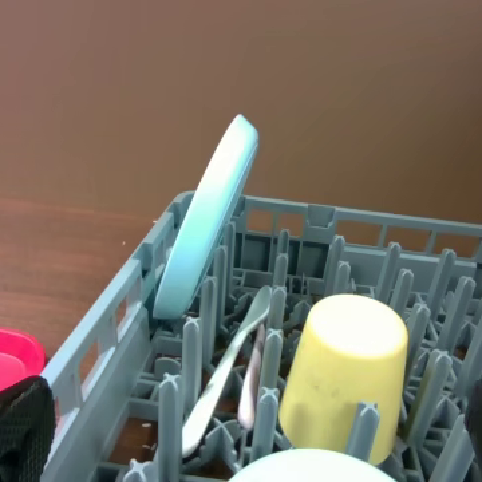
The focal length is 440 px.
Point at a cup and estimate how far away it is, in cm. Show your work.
Location: (347, 372)
Endpoints: (292, 363), (402, 387)
Size in the image = √((402 - 292)² + (387 - 363)²) = 113 px
Physical size ≈ 6.3 cm
Distance from the camera = focal length × physical size / size in the image = 440 × 6.3 / 113 = 24.5 cm
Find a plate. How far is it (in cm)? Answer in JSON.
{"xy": [209, 209], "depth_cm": 28.2}
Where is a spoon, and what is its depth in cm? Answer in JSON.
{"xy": [194, 427], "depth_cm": 26.8}
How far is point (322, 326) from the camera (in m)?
0.24
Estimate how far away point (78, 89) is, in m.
0.57
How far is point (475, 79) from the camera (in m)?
0.52
